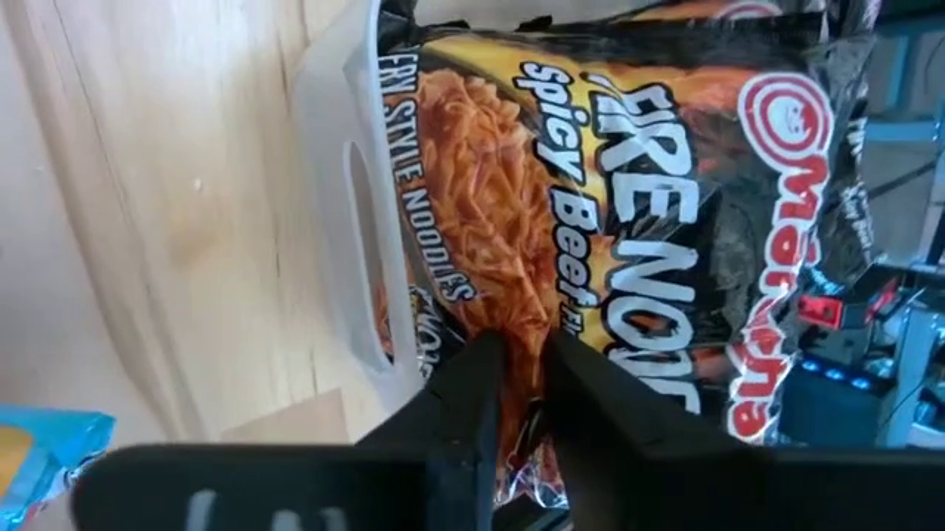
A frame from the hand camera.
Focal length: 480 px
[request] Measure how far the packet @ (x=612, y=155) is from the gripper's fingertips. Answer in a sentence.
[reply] The separation between the fingertips and the packet @ (x=612, y=155) measures 4.6 centimetres.
